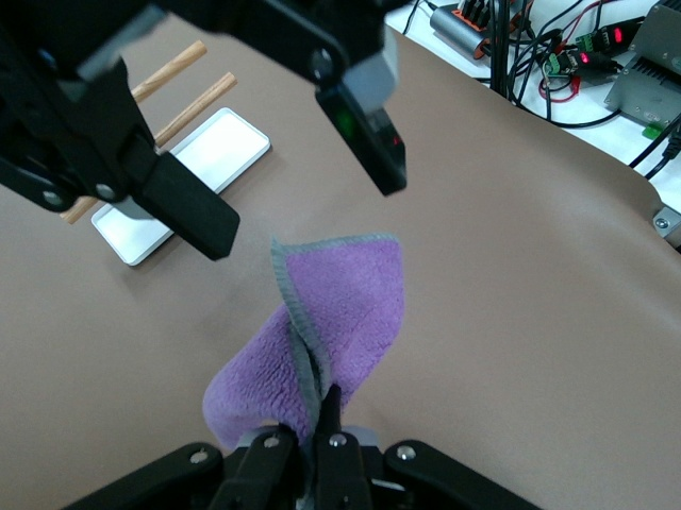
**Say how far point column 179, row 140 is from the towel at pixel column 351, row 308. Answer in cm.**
52.4 cm

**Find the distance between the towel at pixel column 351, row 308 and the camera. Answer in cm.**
15.8 cm

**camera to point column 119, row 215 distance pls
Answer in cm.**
54.6 cm

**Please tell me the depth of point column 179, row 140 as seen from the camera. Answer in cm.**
58.6 cm

